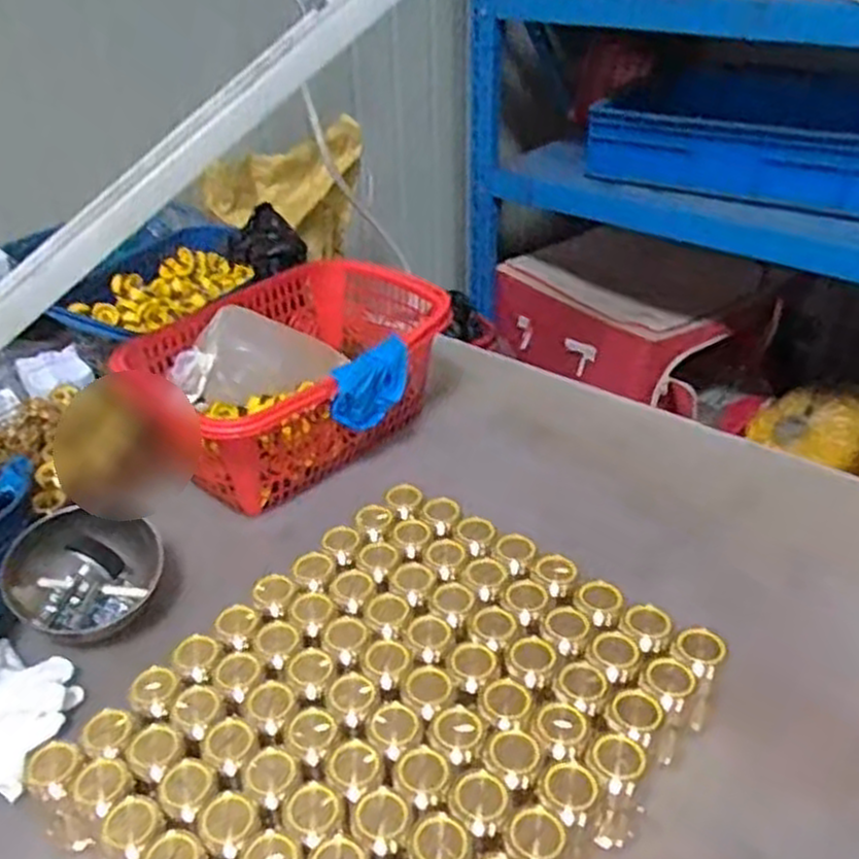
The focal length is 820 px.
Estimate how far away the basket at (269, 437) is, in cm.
76.9
